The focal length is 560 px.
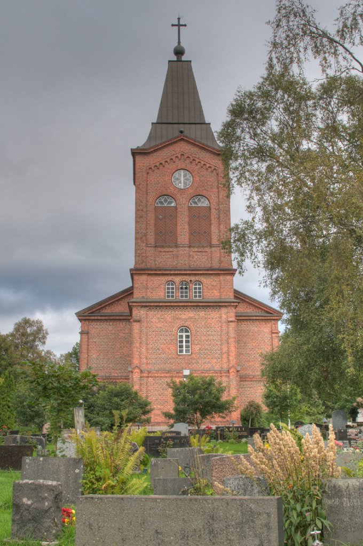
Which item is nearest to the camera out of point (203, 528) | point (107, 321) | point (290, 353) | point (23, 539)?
point (203, 528)

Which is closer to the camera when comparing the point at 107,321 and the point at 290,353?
the point at 290,353

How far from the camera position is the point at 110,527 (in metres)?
4.40

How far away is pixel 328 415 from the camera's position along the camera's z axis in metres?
41.7

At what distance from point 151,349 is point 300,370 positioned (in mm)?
12638

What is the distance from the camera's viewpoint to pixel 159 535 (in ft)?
14.2

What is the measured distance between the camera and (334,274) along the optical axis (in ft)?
45.9

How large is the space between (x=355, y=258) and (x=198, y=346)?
2028 cm

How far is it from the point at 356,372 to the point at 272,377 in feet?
29.5

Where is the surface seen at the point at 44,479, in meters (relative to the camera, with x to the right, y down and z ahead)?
(-2.11, 3.17, 8.60)

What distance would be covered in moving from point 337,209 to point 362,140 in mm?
2194

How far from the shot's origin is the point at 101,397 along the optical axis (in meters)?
28.1

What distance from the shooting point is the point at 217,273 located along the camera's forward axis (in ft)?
114

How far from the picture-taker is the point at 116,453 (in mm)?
7793

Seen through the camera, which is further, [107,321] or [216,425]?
[107,321]

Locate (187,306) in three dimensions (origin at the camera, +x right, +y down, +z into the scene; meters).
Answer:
(0.34, 2.06, 34.09)

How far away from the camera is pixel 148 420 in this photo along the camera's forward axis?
98.1 feet

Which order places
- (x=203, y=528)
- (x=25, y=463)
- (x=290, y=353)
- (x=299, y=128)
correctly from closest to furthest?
(x=203, y=528), (x=25, y=463), (x=299, y=128), (x=290, y=353)

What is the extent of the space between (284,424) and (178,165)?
102ft

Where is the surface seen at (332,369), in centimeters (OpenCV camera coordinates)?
(588, 376, 2183)

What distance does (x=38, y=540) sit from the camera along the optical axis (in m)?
6.46

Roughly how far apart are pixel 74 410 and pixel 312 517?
10627 millimetres

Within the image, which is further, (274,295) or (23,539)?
(274,295)
